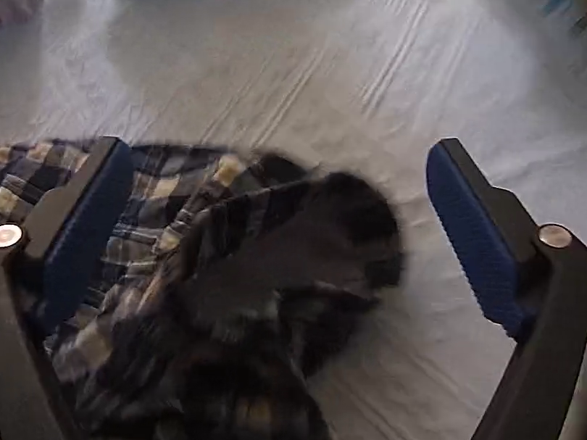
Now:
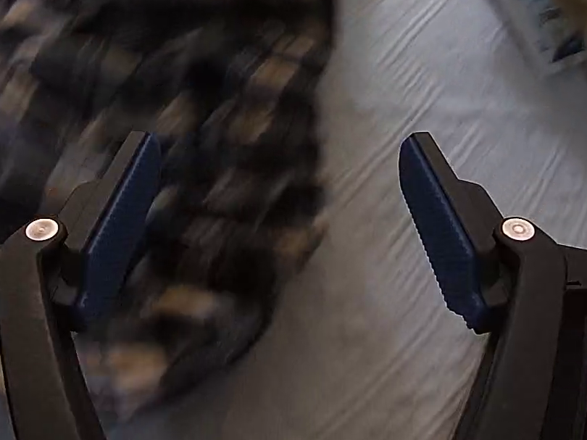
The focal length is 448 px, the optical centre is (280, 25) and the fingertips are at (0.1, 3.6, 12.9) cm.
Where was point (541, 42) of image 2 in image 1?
[581, 58]
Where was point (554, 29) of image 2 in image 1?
out of view
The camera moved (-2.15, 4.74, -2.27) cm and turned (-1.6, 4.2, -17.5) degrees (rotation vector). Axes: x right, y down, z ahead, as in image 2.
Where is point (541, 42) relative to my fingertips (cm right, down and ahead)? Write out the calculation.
In image 1: (581, 58)
Lens distortion: too large to triangulate
Depth ≈ 23.5 cm
Right of the camera ≈ 15.6 cm
Down from the camera ≈ 1.0 cm
From the fingertips = (right, down, depth) - fingertips = (15.6, 1.0, 23.5) - (0.1, 3.6, 12.9) = (15.5, -2.6, 10.6) cm
Would closing now pinch that exact spot? no
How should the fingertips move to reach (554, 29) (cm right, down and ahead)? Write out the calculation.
In image 1: out of view, so can't triangulate
Depth ≈ 23.9 cm
Right of the camera ≈ 16.9 cm
Down from the camera ≈ 0.2 cm
From the fingertips = (right, down, depth) - fingertips = (16.9, 0.2, 23.9) - (0.1, 3.6, 12.9) = (16.8, -3.4, 11.0) cm
Would closing now pinch that exact spot? no
